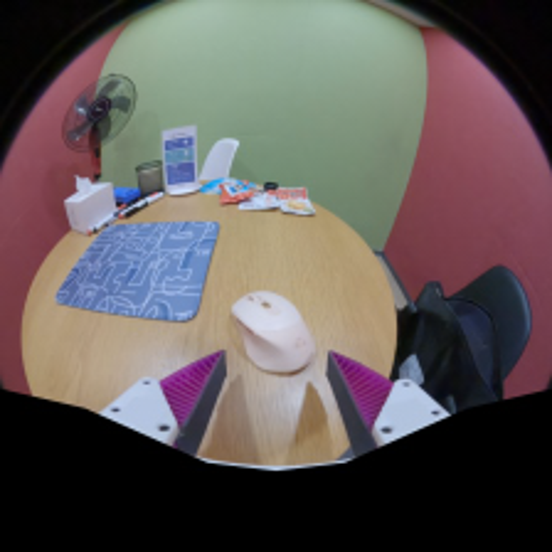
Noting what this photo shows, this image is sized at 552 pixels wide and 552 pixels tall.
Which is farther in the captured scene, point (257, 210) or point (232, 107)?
point (232, 107)

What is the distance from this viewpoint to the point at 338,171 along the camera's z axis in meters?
1.278

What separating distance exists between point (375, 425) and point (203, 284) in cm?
27.5

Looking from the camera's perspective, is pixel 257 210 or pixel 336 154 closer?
pixel 257 210

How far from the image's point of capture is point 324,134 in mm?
1105

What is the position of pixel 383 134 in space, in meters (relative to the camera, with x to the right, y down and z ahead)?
(0.712, -0.940, 1.069)

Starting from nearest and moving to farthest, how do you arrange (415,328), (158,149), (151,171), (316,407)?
1. (316,407)
2. (415,328)
3. (151,171)
4. (158,149)

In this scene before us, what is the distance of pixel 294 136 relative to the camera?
111.8 cm

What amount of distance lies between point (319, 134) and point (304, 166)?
24.2 cm

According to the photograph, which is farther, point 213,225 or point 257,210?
point 257,210

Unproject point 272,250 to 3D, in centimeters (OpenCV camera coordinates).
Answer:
(-0.7, -4.4, 37.7)

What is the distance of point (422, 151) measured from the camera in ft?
3.458

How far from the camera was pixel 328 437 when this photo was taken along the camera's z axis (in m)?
0.160

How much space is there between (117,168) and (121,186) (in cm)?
15.0

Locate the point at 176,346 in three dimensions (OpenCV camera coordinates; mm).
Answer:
(-115, 81, 219)

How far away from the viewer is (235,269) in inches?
12.95

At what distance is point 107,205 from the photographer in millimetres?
403

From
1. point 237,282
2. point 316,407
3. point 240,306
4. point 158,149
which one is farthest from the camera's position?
point 158,149

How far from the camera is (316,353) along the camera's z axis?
0.771 ft

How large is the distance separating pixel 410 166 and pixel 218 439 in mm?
1768

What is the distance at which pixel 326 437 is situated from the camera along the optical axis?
6.31 inches

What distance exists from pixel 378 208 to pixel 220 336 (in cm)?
159.7

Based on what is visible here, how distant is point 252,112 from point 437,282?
125.3 cm
